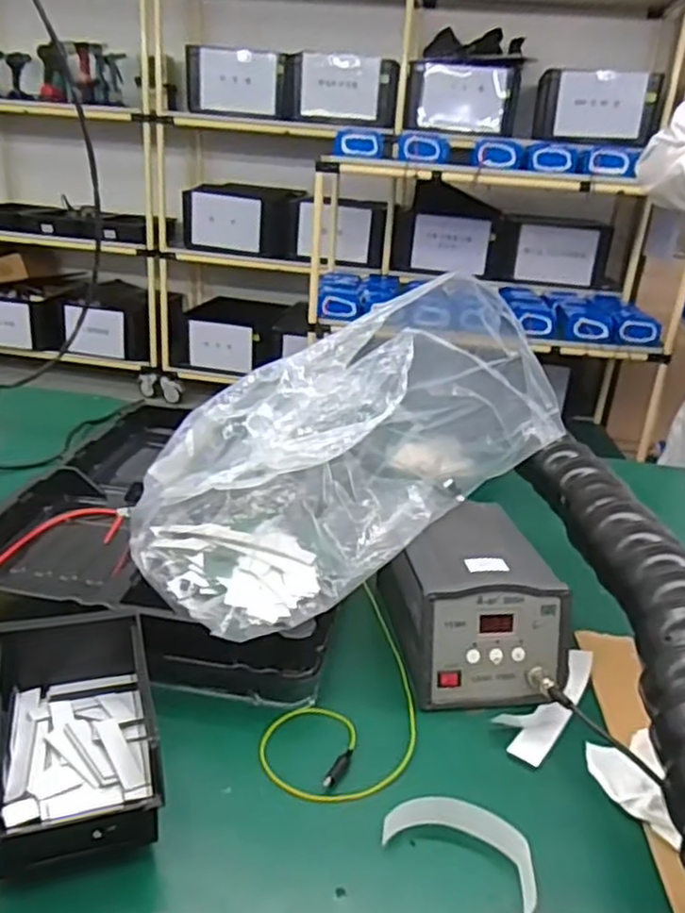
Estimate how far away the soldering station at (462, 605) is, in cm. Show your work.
Opposite edges: (474, 501), (474, 709)
Physical size ≈ 19.2 cm
Size in the image = 709 - 501 = 208 px
Focal length ≈ 710 px
Depth = focal length · physical size / size in the image = 710 · 19.2 / 208 = 65.5 cm
